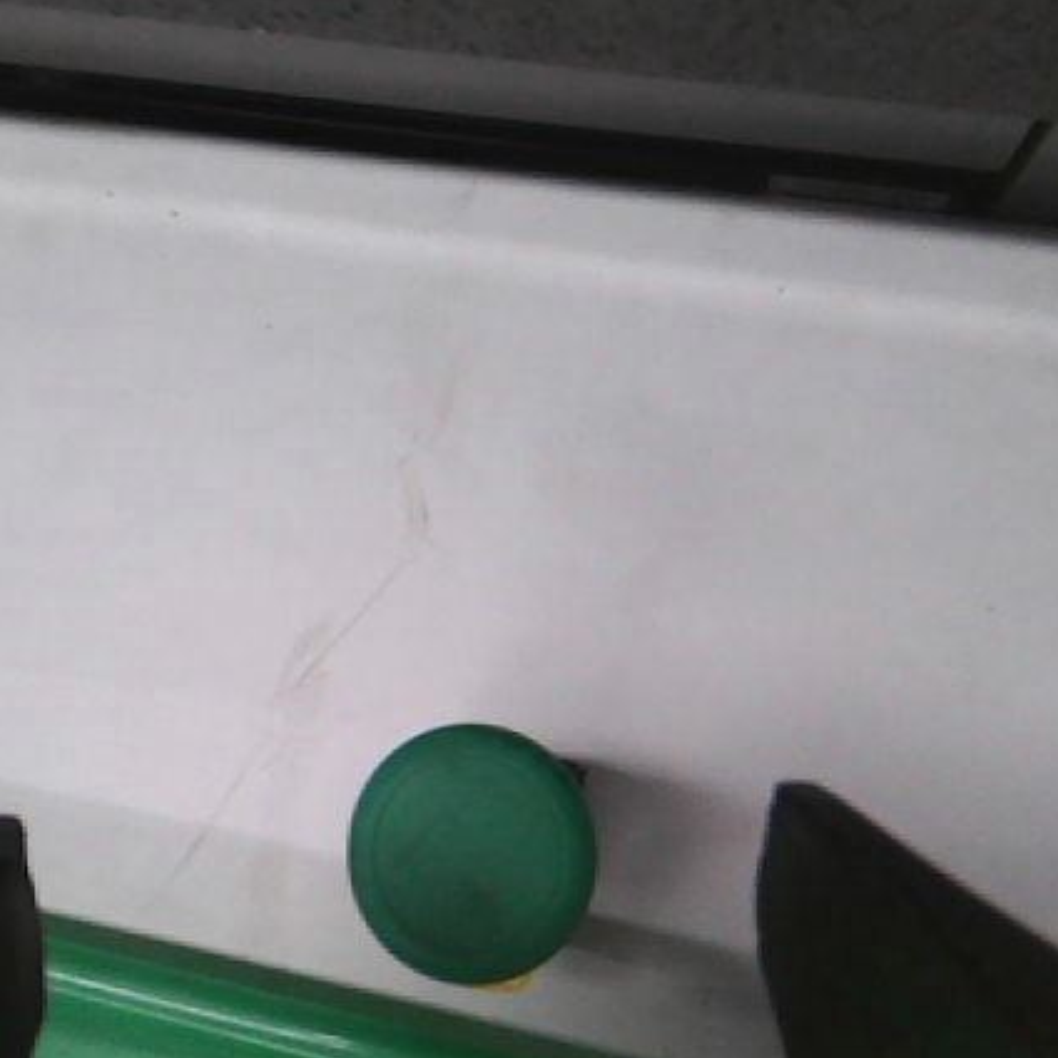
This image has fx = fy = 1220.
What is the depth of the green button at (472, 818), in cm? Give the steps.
True size ≈ 3.8 cm
Edges: (472, 725), (472, 982)
Apparent size = 982 - 725 = 257 px
Depth = focal length × true size / apparent size = 1220 × 3.8 / 257 = 18.0 cm
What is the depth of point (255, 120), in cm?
30.8
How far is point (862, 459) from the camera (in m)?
0.268
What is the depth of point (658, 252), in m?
0.286
